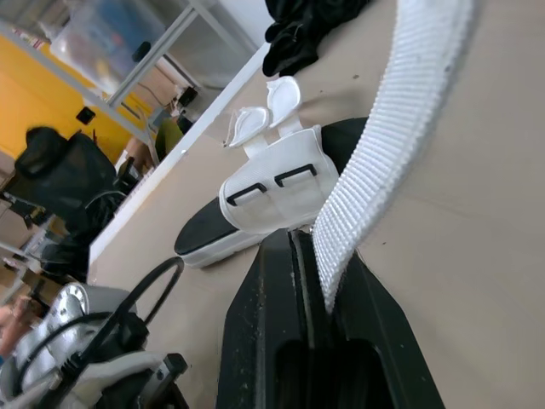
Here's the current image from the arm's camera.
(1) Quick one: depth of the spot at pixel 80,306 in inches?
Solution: ~10.0 inches
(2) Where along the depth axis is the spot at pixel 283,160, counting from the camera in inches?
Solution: ~11.2 inches
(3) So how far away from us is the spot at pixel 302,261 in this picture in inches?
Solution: ~2.7 inches
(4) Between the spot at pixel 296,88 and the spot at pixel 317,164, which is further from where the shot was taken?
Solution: The spot at pixel 296,88
